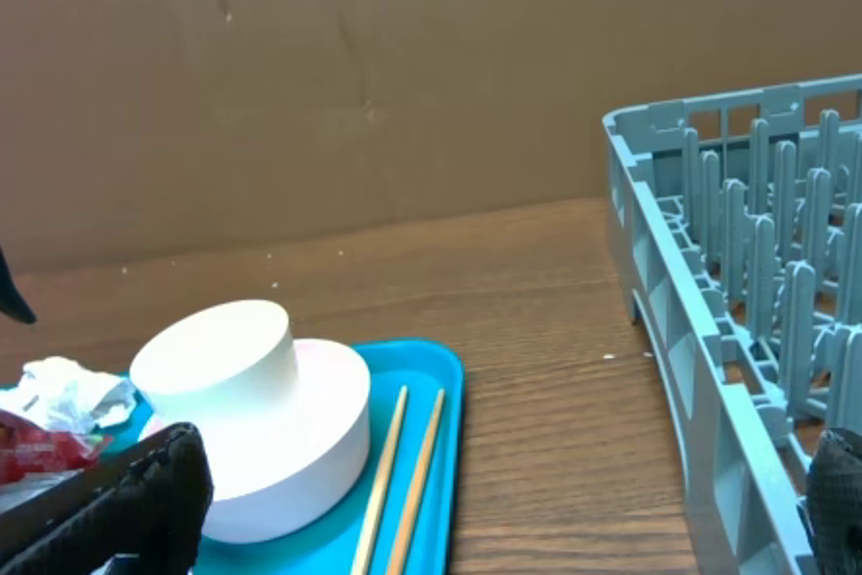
The teal tray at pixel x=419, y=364: how far in front of the fingers, along the direction the hand points (m)?
approx. 0.265 m
is the teal tray more right than the gripper fingers
Write 1 for yes and 0 for no.
0
how much left or right till im lined up with the white napkin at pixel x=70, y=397
(Unit: m)
0.282 m to the left
How far in front of the tool tip does the white napkin sit along the gripper's axis, ignoring sideways offset (m)?
approx. 0.246 m
